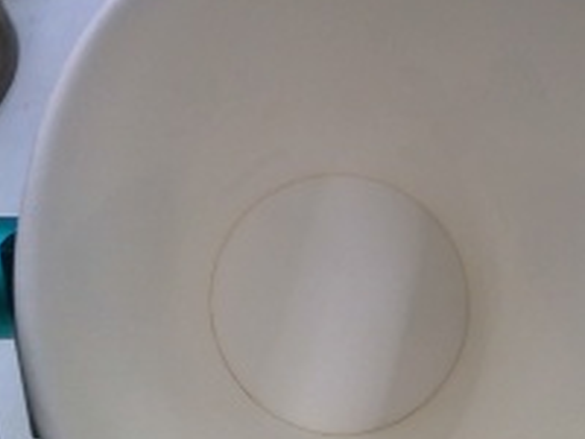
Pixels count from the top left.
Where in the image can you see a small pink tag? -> not in frame
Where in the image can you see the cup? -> 384,232
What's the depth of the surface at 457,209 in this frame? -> 10.2 cm
